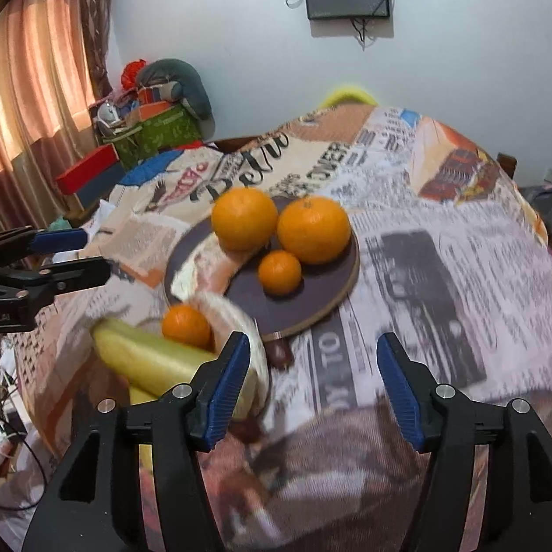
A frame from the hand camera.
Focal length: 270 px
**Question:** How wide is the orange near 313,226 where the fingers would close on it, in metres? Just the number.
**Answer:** 0.064

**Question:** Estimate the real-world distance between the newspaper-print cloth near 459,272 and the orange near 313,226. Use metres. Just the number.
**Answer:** 0.147

